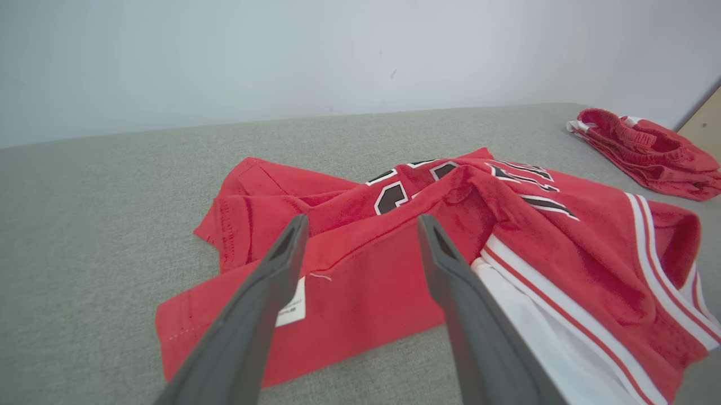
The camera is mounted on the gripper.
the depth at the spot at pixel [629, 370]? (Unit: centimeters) 15.0 centimeters.
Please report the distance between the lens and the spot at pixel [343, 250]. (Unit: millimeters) It's roughly 155 millimeters from the lens.
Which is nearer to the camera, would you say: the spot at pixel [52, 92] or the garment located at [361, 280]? It looks like the garment located at [361, 280] is nearer.
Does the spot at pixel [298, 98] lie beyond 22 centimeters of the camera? Yes.
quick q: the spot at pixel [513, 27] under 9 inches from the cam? No.
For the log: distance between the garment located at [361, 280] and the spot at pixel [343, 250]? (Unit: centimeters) 2.0 centimeters or so.
